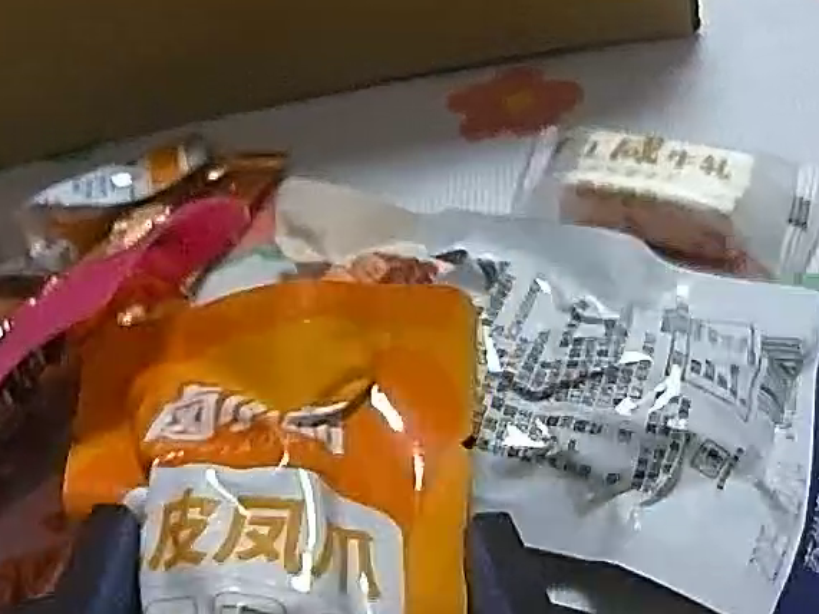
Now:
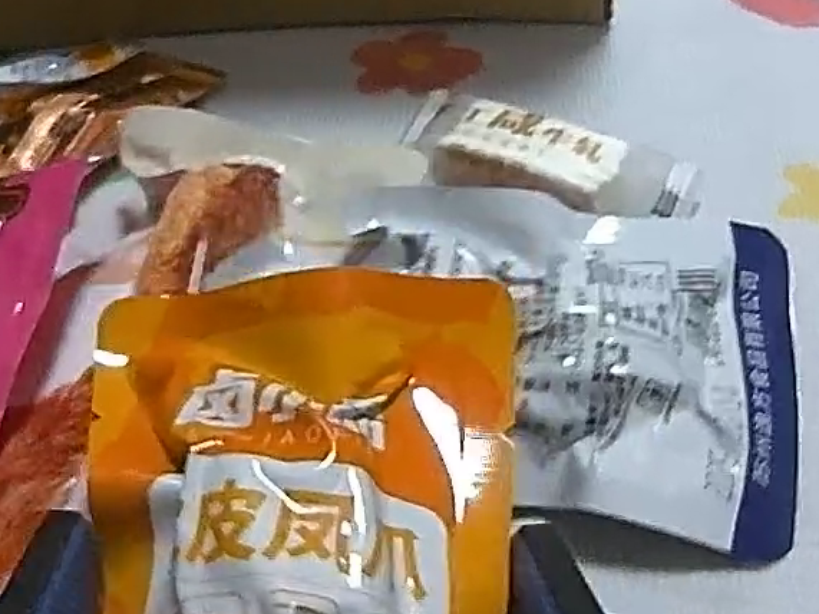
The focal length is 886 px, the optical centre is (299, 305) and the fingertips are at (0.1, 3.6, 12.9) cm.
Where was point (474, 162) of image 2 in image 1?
[602, 198]
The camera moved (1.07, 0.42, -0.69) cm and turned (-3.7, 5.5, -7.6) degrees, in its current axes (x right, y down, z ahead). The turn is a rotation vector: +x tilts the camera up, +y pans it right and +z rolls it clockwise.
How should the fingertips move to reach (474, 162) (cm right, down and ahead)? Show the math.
Match in image 1: (602, 198)
Lens distortion: too large to triangulate
Estimated depth ≈ 17.8 cm
Right of the camera = (x − centre x) × depth / focal length = (474 − 299) × 17.8 / 886 = 3.5 cm
Down from the camera = (y − centre y) × depth / focal length = (162 − 305) × 17.8 / 886 = -2.9 cm
From the fingertips = (right, down, depth) − fingertips = (3.5, -2.9, 17.8) − (0.1, 3.6, 12.9) = (3.4, -6.5, 4.9) cm
Would closing now pinch that exact spot? no
